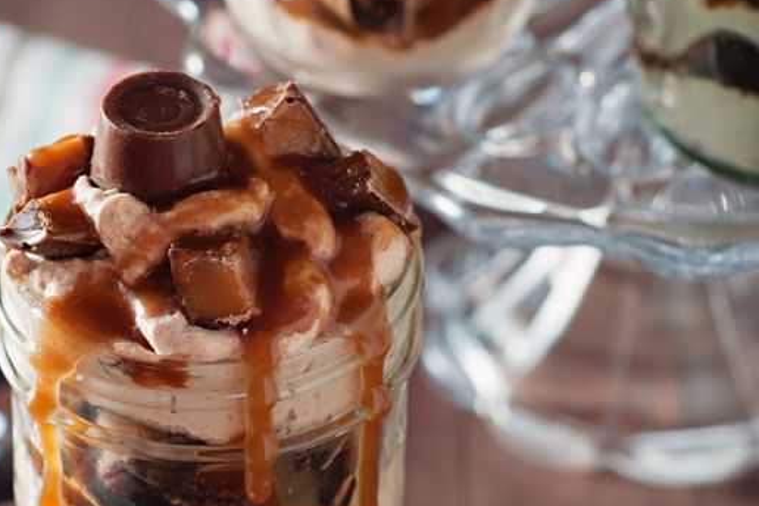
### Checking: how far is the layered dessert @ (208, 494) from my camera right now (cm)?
About 50 cm.

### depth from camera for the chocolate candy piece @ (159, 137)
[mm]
About 486 mm.

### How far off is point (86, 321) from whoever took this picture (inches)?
About 19 in.

